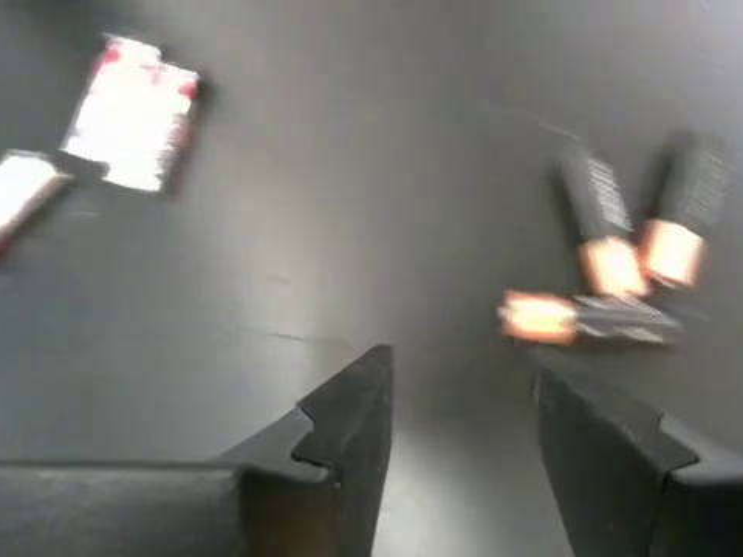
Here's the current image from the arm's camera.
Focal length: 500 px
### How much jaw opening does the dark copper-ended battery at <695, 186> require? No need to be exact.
about 0.02 m

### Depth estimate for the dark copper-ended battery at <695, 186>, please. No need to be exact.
about 0.16 m

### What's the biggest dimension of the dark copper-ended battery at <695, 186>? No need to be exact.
about 0.05 m

